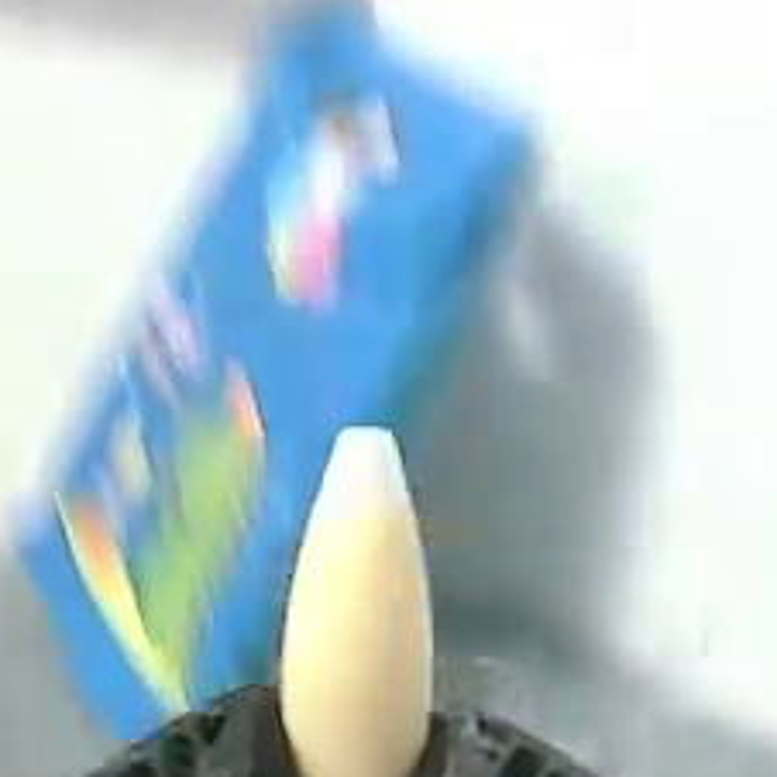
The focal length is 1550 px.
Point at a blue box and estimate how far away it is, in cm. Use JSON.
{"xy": [280, 383], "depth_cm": 59.5}
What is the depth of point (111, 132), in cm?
78.8
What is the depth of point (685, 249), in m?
0.57
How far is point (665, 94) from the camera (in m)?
0.56
